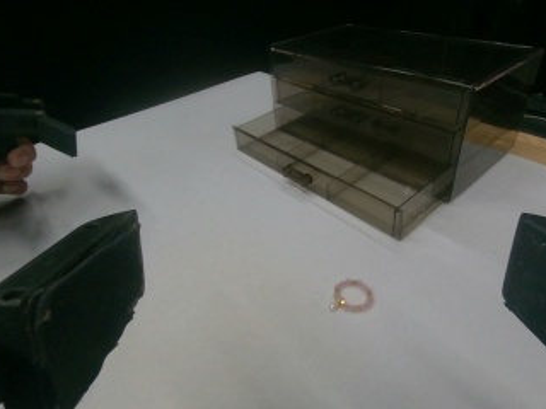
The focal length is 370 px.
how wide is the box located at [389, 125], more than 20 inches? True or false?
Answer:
False
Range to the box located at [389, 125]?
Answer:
13.2 inches
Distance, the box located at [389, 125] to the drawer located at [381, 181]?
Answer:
2.2 inches
